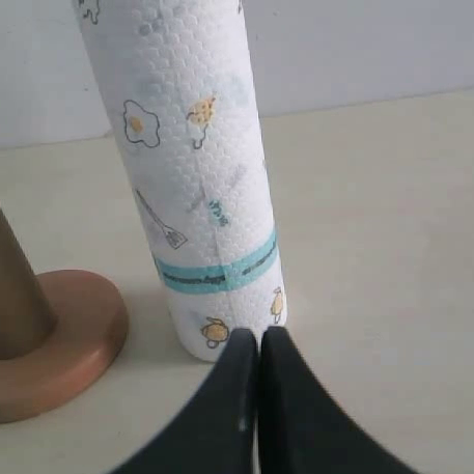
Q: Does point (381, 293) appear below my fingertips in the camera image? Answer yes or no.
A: no
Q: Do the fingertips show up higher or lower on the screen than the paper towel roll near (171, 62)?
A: lower
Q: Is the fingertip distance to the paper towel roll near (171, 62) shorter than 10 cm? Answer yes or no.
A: no
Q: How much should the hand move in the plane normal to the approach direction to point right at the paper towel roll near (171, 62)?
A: left 4.0 cm, up 6.0 cm
